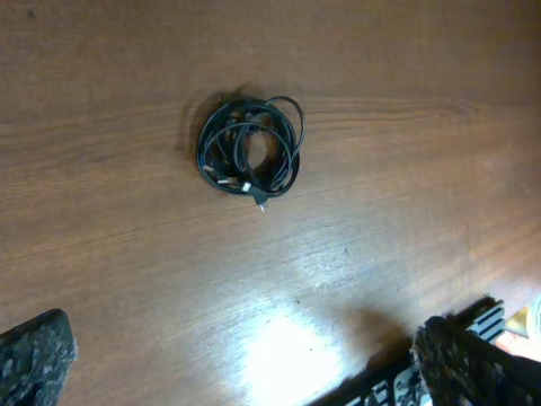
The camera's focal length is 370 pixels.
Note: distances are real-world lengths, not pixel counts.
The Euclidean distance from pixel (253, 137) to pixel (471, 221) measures 16.8 in.
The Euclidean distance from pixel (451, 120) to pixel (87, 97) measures 19.5 in.
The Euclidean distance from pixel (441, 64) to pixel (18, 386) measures 23.4 in.
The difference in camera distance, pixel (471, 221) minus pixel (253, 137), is 9.4 in.
